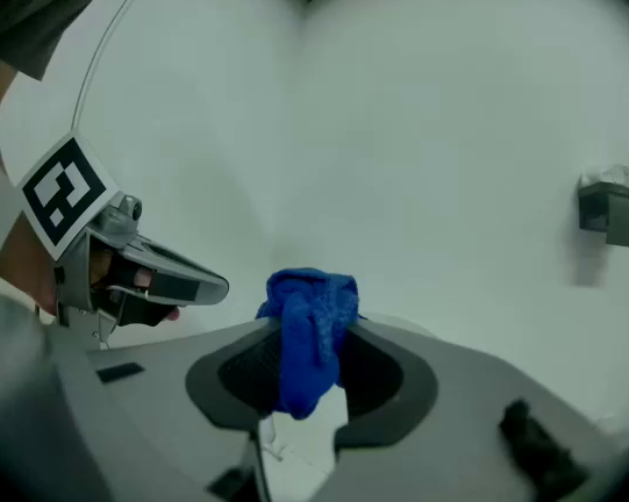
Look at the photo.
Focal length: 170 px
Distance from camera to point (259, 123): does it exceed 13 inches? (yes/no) yes
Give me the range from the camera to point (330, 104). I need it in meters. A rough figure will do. I'd say 0.56 meters.
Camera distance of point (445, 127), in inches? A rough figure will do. Around 14 inches.
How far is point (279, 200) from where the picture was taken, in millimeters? Approximately 762 millimeters.
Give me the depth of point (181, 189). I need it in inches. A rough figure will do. Somewhere near 18 inches.
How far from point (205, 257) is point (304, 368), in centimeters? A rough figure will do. Estimated: 62 centimeters.
